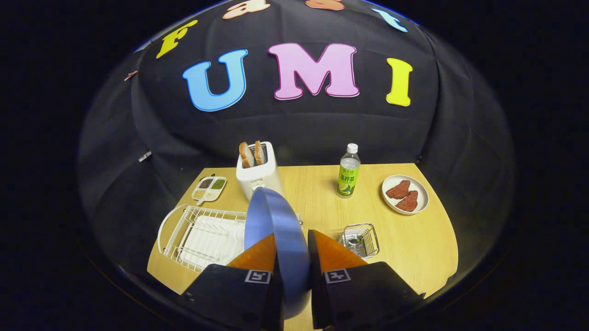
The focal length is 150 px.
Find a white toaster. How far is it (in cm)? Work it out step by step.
Position in the image: (257, 172)
Edge pixels: (236, 178), (277, 168)
Size in pixels = sqrt((277 - 236)^2 + (178 - 168)^2) = 42 px
Physical size ≈ 12.0 cm
Depth = focal length * physical size / size in pixels = 150 * 12.0 / 42 = 42.9 cm
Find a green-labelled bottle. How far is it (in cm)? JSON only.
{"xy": [348, 172], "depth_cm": 42.3}
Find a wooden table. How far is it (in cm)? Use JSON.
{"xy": [413, 239], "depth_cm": 31.3}
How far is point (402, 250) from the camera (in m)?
0.296
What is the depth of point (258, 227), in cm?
22.3
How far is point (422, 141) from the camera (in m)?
0.669
